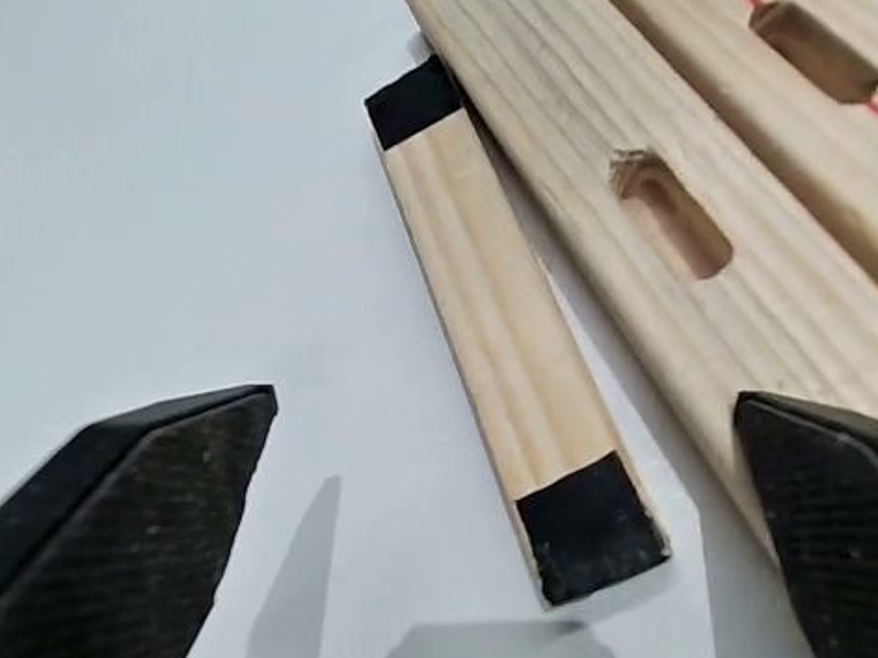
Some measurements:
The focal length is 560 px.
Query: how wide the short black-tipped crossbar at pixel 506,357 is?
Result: 0.026 metres
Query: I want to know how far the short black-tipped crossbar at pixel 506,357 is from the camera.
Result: 0.123 metres
